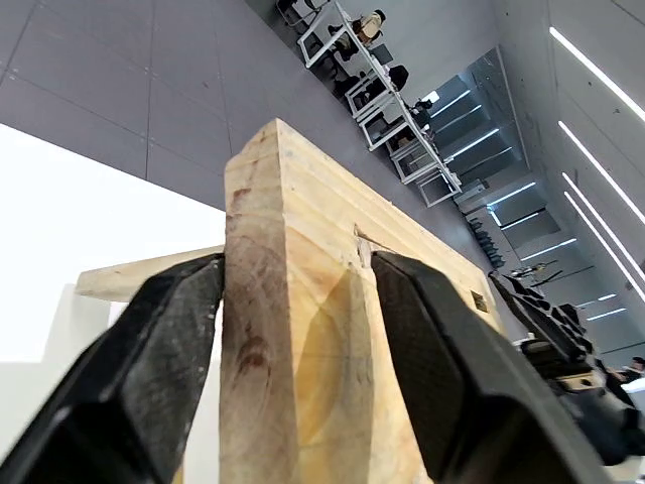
Which is closest to the camera between pixel x=173, y=333 and pixel x=158, y=192?
pixel x=173, y=333

Please report the distance between the lens and pixel x=229, y=386. Give it in cm.
8.1

Given 9 centimetres, is pixel x=283, y=458 nearer the camera than that?
yep

